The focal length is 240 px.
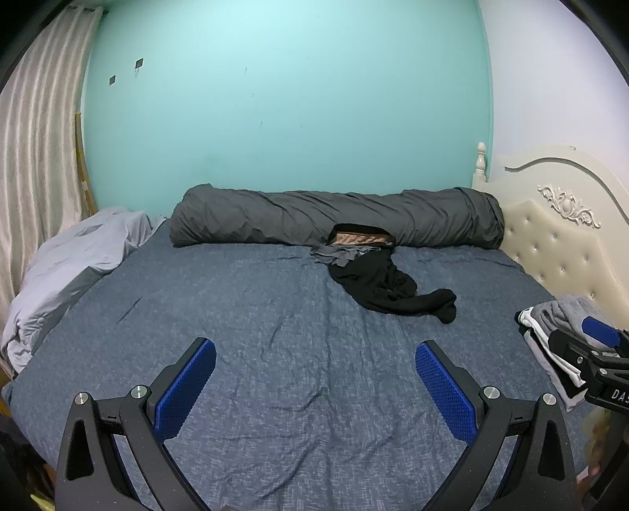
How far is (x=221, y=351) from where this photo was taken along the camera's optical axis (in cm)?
57.2

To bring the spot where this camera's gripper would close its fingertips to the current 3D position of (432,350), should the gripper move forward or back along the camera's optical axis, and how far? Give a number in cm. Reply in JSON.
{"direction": "back", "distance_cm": 3.4}

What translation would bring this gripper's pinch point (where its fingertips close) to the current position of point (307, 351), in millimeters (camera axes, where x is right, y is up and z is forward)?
(-19, -178, 463)

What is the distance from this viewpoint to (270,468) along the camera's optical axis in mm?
324

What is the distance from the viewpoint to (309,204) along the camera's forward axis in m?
1.16

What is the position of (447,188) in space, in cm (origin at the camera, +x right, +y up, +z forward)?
(80.9, 48.8, 127.1)

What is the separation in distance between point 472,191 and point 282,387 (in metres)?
1.29

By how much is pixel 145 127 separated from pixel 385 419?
73.17 inches

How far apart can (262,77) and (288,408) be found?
1469 mm

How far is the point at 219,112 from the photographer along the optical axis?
1086 mm

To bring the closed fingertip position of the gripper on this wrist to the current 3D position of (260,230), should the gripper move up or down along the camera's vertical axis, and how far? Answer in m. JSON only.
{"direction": "up", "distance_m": 0.208}

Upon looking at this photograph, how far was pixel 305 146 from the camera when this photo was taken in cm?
119.8

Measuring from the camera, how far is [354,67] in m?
0.97

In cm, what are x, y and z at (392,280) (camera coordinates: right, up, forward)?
(27.4, -4.3, 83.1)

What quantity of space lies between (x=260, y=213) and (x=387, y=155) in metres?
0.77

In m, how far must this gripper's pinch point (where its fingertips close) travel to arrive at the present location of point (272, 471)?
0.39

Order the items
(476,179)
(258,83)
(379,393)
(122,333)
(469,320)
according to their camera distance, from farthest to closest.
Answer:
(476,179) > (258,83) > (469,320) > (122,333) > (379,393)

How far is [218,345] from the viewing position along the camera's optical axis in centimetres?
59.1

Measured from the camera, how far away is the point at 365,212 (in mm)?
1133

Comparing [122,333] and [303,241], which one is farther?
[303,241]

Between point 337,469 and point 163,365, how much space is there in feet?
1.58

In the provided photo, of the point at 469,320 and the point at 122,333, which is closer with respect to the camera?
the point at 122,333

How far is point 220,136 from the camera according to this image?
1.15 m

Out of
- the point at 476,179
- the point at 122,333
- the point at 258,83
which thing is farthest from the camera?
the point at 476,179

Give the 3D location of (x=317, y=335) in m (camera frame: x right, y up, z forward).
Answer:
(0.005, -0.184, 0.644)

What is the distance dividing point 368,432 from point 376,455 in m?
0.06

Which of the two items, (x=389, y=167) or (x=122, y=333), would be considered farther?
(x=389, y=167)
